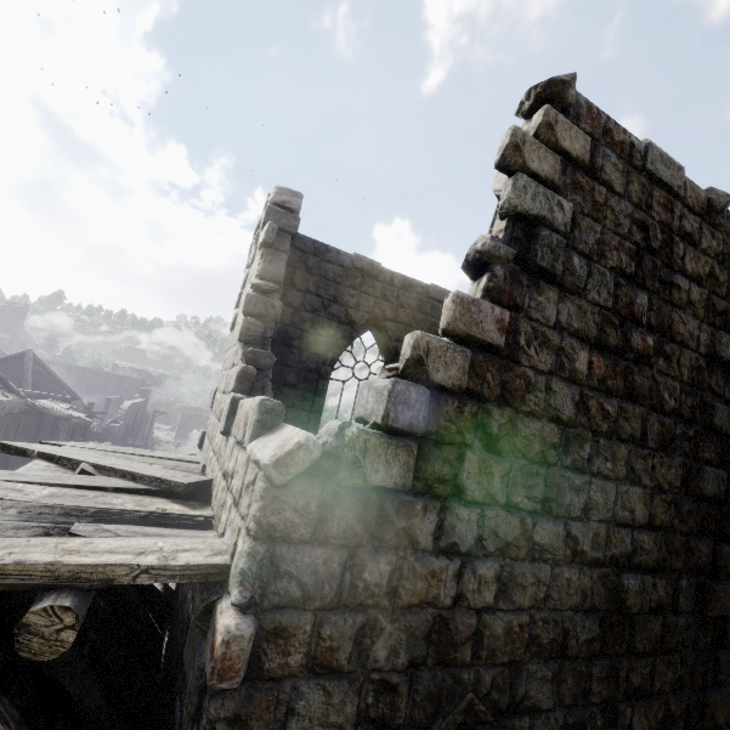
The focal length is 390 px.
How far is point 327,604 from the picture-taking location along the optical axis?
2.60m

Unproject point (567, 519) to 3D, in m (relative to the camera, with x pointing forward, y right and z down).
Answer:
(3.60, 1.88, 1.43)

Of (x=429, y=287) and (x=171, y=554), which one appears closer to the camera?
(x=171, y=554)

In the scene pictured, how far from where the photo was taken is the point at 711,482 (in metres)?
4.55

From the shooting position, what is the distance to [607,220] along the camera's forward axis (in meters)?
4.03

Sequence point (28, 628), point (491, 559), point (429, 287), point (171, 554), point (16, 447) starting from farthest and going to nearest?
1. point (429, 287)
2. point (16, 447)
3. point (491, 559)
4. point (171, 554)
5. point (28, 628)

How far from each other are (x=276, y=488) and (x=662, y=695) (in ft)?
15.9

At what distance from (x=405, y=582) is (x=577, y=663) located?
2149mm

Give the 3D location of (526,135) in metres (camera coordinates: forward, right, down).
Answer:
(3.50, 1.44, -2.05)

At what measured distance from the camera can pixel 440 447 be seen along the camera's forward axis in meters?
3.04

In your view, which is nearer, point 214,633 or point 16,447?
point 214,633

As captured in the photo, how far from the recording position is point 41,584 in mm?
2256

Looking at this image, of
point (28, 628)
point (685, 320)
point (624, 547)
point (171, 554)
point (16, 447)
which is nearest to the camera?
point (28, 628)

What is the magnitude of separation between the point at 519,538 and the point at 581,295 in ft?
7.71

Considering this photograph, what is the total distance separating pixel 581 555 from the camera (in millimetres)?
3649

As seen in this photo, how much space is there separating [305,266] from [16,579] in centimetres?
711

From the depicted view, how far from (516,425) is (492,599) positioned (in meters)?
1.44

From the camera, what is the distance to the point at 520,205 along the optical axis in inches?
134

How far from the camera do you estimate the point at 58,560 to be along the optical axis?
236cm

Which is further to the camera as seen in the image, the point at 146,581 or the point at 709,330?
the point at 709,330

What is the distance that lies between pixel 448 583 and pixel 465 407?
4.52 feet

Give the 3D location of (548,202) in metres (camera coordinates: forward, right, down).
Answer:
(3.57, 1.67, -1.48)

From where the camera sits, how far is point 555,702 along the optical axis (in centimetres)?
343
